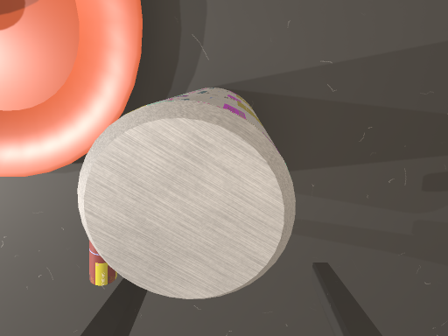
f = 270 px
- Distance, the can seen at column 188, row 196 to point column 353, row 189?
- Approx. 16.7 cm
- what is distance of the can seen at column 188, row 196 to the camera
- Approx. 7.6 cm
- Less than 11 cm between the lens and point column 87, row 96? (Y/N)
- N
